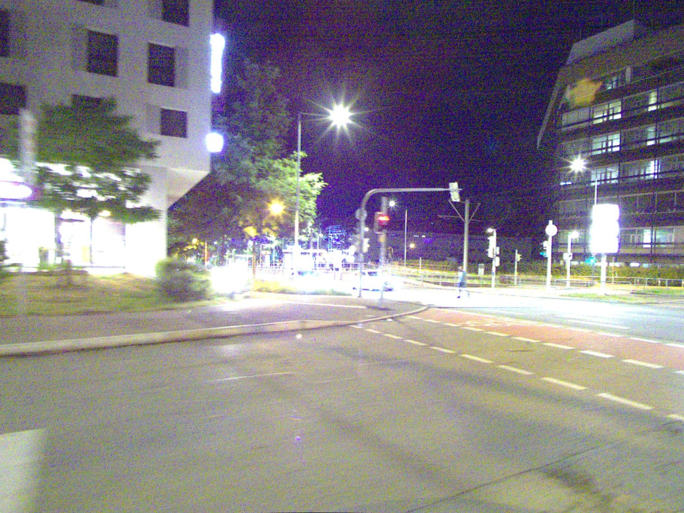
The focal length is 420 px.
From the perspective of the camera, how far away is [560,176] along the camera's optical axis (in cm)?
5972

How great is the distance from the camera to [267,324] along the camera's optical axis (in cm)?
844

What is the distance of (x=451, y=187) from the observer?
24126mm

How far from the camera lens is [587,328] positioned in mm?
9801

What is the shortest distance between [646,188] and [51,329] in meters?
60.4

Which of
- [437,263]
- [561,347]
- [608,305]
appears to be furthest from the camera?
[437,263]

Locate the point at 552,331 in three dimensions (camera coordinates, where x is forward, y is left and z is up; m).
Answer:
(9.36, -4.53, -1.55)

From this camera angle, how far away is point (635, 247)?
52.0m

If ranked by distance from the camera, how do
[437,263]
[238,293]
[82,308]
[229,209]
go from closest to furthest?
[82,308] → [238,293] → [229,209] → [437,263]

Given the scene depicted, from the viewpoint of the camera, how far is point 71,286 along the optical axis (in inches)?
468

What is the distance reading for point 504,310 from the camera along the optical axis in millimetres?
13266

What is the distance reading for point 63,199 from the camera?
1132 centimetres

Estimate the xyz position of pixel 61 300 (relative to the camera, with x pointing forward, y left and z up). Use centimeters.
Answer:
(932, 646, -97)

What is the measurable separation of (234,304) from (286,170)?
69.5 ft

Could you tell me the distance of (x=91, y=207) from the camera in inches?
457

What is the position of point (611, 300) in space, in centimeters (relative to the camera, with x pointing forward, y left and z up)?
(1930, -1185, -188)

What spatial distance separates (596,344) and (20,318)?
10497 mm

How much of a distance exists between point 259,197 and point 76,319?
21749 mm

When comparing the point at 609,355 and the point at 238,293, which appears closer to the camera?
the point at 609,355

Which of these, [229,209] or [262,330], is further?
[229,209]

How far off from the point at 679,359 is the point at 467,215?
104 ft

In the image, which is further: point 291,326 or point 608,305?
point 608,305

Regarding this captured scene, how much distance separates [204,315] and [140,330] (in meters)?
1.64
